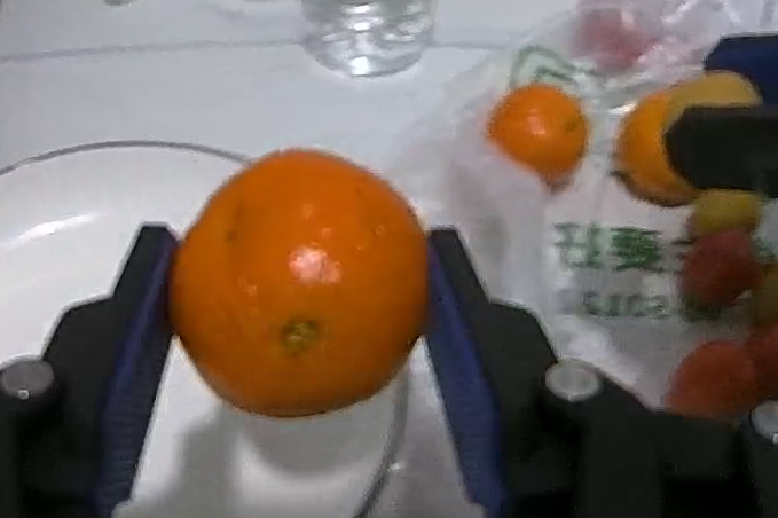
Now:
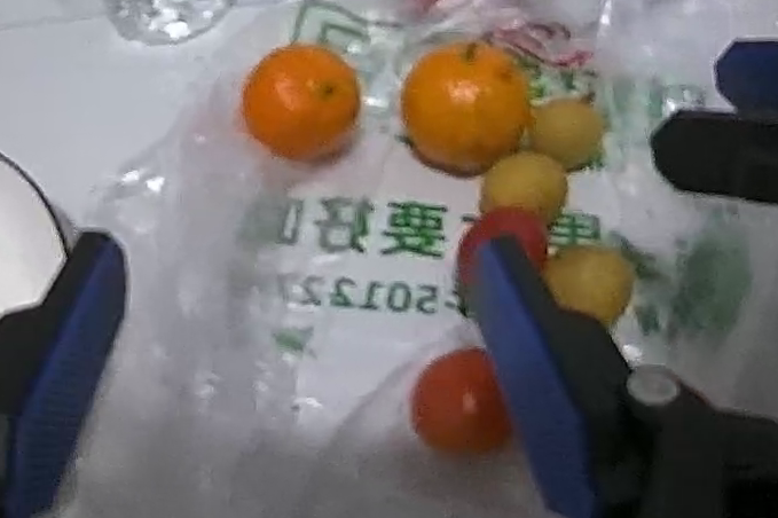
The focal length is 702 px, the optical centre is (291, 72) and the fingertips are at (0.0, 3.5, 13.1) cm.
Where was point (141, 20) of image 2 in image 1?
[341, 51]
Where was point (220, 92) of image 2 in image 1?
[464, 123]
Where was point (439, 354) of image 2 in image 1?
[685, 353]
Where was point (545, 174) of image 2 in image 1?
[745, 206]
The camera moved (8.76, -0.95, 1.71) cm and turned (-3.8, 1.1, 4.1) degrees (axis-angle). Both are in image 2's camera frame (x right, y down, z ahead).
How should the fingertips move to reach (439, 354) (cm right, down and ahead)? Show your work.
Same point in image 1: (685, 353)
Lens distortion: too large to triangulate
Depth ≈ 18.6 cm
Right of the camera ≈ 4.2 cm
Down from the camera ≈ 8.1 cm
From the fingertips = (right, down, depth) - fingertips = (4.2, 8.1, 18.6) - (0.0, 3.5, 13.1) = (4.2, 4.6, 5.5) cm
Is that point where the fingertips would close? no
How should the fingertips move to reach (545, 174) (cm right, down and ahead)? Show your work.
Same point in image 1: (745, 206)
Lens distortion: too large to triangulate
Depth ≈ 20.4 cm
Right of the camera ≈ 7.8 cm
Down from the camera ≈ 3.1 cm
From the fingertips = (right, down, depth) - fingertips = (7.8, 3.1, 20.4) - (0.0, 3.5, 13.1) = (7.8, -0.4, 7.3) cm
Is that point where the fingertips would close? no
